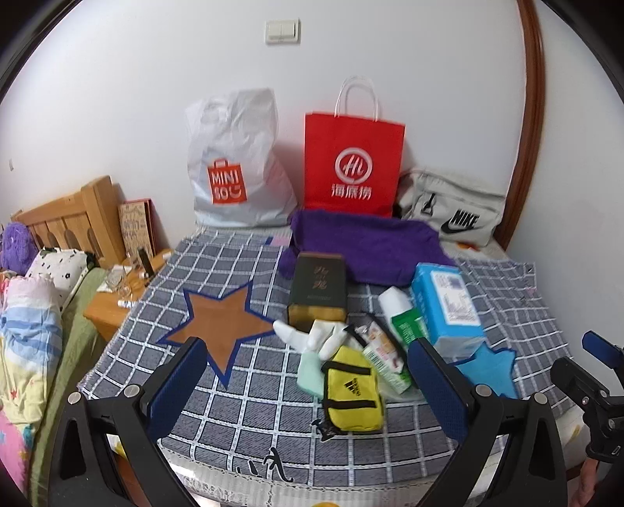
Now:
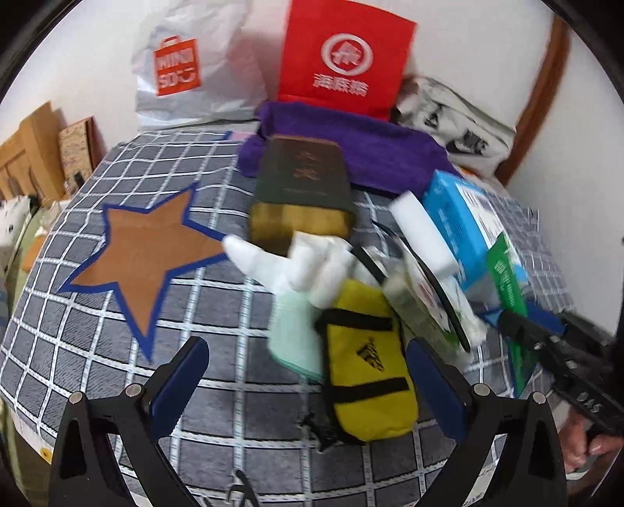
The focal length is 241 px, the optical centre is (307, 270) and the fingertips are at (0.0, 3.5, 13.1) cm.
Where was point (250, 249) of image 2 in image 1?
[288, 328]
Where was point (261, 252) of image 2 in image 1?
[295, 330]
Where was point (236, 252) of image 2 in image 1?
[280, 330]
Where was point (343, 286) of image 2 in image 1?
[337, 349]
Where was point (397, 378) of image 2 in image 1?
[369, 400]
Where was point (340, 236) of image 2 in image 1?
[341, 321]
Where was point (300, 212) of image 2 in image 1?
[317, 308]
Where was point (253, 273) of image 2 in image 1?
[290, 343]
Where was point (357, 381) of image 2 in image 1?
[343, 399]
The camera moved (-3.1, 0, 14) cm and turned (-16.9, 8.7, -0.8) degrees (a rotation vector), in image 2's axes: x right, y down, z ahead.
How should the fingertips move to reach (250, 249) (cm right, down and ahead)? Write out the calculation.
Same point in image 1: (288, 328)
Lens distortion: small
With the camera's turn undone = (288, 328) rotated by (16.9, -8.7, 0.8) degrees = (251, 256)
Disparity in y = 256 - 249 = 7 px, too small to triangulate
Depth by eye ≈ 17.6 cm
Right of the camera ≈ -4.3 cm
Down from the camera ≈ -1.6 cm
From the fingertips = (right, down, depth) - fingertips = (-4.3, -1.6, 17.6) - (0.0, 3.5, 13.1) = (-4.3, -5.1, 4.5) cm
Between the fingers? no
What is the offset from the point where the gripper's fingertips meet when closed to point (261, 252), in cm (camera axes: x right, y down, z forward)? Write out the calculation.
Same point in image 1: (295, 330)
Lens distortion: small
With the camera's turn undone = (295, 330) rotated by (16.9, -8.7, 0.8) degrees = (258, 258)
Disparity in y = 258 - 252 = 6 px, too small to triangulate
Depth by eye ≈ 17.4 cm
Right of the camera = (x - centre x) · depth / focal length = (261 - 307) · 17.4 / 241 = -3.3 cm
Down from the camera = (y - centre y) · depth / focal length = (252 - 270) · 17.4 / 241 = -1.3 cm
From the fingertips = (right, down, depth) - fingertips = (-3.3, -1.3, 17.4) - (0.0, 3.5, 13.1) = (-3.3, -4.8, 4.3) cm
Between the fingers? no
